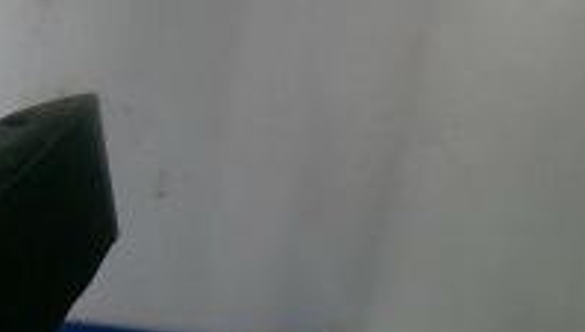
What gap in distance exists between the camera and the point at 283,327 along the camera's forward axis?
248mm

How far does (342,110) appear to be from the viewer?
210mm

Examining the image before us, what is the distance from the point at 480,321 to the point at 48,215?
0.194 metres

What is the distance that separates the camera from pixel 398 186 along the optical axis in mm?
219

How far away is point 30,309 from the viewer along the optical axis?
0.079 metres

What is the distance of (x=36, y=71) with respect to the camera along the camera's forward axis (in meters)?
0.215

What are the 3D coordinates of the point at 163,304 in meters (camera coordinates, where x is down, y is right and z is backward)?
(0.050, -0.047, -0.248)

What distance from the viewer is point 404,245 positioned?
0.751 feet

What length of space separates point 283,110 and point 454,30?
0.061m

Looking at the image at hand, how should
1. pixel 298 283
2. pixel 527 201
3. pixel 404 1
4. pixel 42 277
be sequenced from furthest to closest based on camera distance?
pixel 298 283
pixel 527 201
pixel 404 1
pixel 42 277

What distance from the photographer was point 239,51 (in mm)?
205

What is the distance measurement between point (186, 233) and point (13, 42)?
0.281 feet

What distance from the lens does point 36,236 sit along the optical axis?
7.9 centimetres

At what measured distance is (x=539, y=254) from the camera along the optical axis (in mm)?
225

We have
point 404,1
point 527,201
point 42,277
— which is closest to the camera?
point 42,277

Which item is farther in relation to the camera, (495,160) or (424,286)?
(424,286)

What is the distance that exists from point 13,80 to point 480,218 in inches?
6.45

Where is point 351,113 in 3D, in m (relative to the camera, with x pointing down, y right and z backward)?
(-0.018, 0.020, -0.210)

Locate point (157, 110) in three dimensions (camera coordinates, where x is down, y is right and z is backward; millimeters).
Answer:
(-19, -44, -216)

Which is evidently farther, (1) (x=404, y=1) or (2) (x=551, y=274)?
(2) (x=551, y=274)

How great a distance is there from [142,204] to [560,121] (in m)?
0.146

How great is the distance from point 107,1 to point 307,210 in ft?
0.313

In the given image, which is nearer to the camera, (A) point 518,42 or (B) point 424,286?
(A) point 518,42
